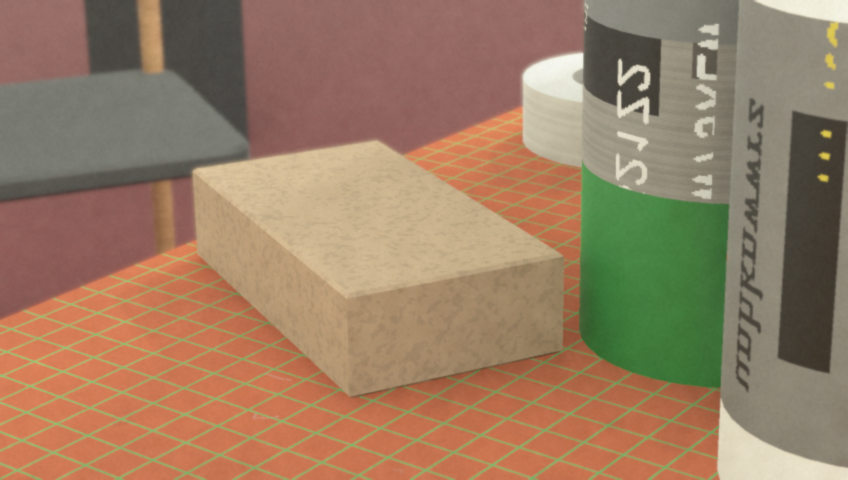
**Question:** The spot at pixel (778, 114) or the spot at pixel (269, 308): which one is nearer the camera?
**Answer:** The spot at pixel (778, 114)

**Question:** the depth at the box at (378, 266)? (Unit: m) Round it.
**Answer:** ~0.37m

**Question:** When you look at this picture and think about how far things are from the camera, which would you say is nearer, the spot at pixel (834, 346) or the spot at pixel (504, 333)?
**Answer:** The spot at pixel (834, 346)

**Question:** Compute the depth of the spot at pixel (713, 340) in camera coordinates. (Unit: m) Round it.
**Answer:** ~0.36m

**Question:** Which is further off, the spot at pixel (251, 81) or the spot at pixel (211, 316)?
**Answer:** The spot at pixel (251, 81)

